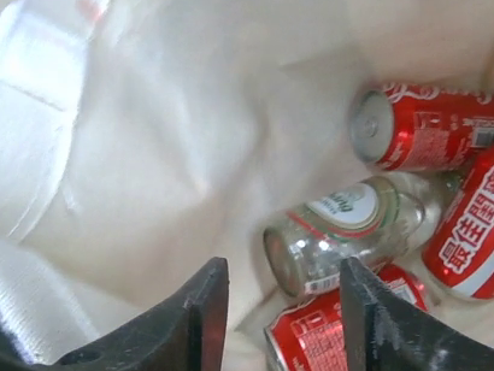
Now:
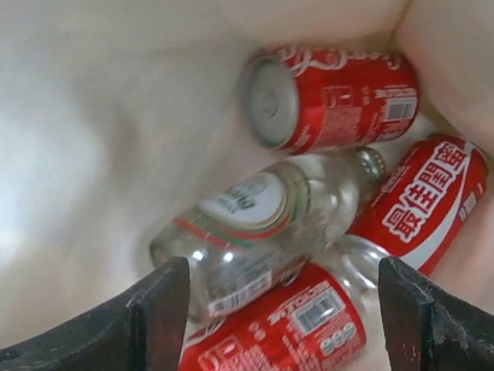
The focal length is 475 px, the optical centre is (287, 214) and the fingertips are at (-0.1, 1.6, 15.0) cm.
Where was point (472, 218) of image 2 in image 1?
out of view
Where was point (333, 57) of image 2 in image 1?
[426, 90]
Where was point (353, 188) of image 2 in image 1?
[436, 205]
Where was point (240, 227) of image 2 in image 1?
[338, 225]
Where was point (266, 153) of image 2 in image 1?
[366, 167]
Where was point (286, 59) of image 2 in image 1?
[386, 90]
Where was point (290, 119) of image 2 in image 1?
[386, 139]
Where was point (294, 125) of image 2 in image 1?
[389, 143]
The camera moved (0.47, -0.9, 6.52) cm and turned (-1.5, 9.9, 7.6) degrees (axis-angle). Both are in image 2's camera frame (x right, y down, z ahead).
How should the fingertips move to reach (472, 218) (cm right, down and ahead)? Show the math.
Match in image 1: out of view, so can't triangulate
Depth by eye ≈ 33.9 cm
Right of the camera = (x − centre x) × depth ÷ focal length = (472 − 287) × 33.9 ÷ 475 = 13.2 cm
Down from the camera = (y − centre y) × depth ÷ focal length = (218 − 214) × 33.9 ÷ 475 = 0.3 cm
Offset = (right, down, depth) − fingertips = (13.2, 0.3, 33.9) − (-0.1, 1.6, 15.0) = (13.3, -1.3, 18.9) cm
Between the fingers? no
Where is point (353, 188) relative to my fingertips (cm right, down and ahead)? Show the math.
Match in image 1: (436, 205)
Lens distortion: small
Without the rotation = (436, 205) rotated by (1.5, -9.9, -7.6) degrees = (347, 180)
Parallax in y = 180 − 188 = -8 px, too small to triangulate
Depth by eye ≈ 30.5 cm
Right of the camera = (x − centre x) × depth ÷ focal length = (353 − 287) × 30.5 ÷ 475 = 4.2 cm
Down from the camera = (y − centre y) × depth ÷ focal length = (188 − 214) × 30.5 ÷ 475 = -1.7 cm
Offset = (right, down, depth) − fingertips = (4.2, -1.7, 30.5) − (-0.1, 1.6, 15.0) = (4.3, -3.3, 15.5) cm
Between the fingers? no
